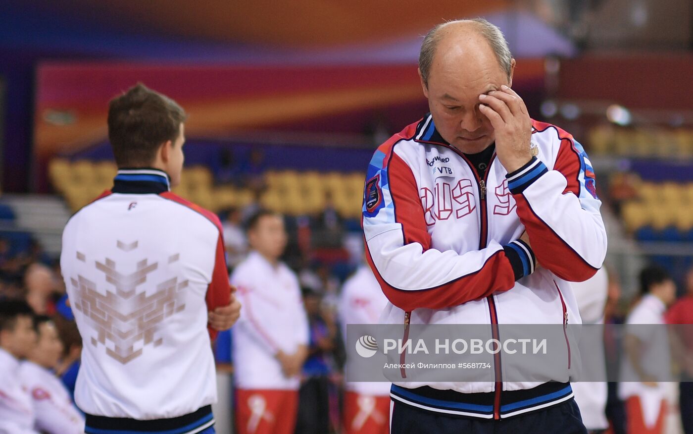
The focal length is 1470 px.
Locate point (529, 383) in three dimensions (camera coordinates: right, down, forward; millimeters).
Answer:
(448, 407, 3596)

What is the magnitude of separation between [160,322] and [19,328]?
13.3ft

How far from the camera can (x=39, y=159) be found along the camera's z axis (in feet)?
99.8

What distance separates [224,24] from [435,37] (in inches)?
1181

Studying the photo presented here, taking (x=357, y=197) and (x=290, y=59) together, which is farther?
(x=290, y=59)

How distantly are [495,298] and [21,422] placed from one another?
14.4 ft

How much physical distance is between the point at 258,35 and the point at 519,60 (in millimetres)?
6258

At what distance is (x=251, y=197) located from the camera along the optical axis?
27625mm

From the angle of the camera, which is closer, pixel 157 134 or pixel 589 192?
pixel 589 192

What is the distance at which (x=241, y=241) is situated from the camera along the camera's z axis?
73.1 feet

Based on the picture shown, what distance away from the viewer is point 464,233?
12.4ft

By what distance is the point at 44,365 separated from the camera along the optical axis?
8.62 m

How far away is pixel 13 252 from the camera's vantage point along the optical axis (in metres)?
18.9

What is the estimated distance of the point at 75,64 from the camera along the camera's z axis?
102 ft

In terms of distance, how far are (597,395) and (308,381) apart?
207 inches

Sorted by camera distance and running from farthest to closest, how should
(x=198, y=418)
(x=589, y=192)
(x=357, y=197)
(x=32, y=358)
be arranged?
(x=357, y=197) > (x=32, y=358) > (x=198, y=418) > (x=589, y=192)

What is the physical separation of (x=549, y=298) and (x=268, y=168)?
27334 millimetres

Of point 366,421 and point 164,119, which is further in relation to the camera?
point 366,421

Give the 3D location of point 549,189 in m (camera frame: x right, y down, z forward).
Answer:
(0.47, -0.06, 3.42)

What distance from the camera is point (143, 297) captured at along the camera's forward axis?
4.71 m

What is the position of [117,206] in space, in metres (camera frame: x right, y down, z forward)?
(-0.76, -0.03, 4.88)

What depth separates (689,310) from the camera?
12.4 metres

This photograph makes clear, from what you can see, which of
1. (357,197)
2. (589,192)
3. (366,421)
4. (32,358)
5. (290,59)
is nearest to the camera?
(589,192)
